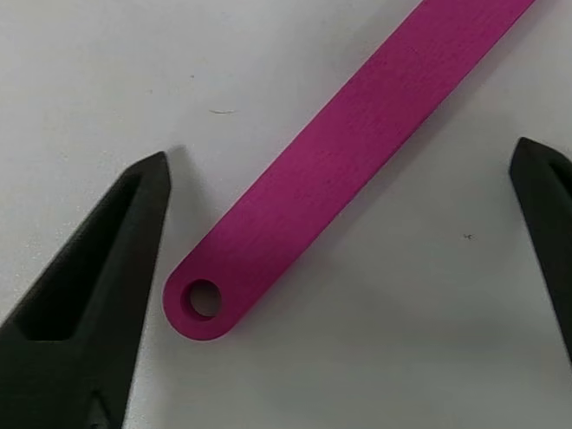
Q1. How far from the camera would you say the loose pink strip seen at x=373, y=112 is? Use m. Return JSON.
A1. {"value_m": 0.120}

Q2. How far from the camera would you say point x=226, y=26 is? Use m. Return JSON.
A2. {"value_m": 0.132}

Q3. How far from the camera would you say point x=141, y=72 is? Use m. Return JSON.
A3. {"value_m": 0.134}

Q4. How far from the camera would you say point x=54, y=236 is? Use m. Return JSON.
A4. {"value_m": 0.133}

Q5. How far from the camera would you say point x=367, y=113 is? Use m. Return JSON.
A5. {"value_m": 0.120}

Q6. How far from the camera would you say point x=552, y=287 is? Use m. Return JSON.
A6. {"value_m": 0.105}

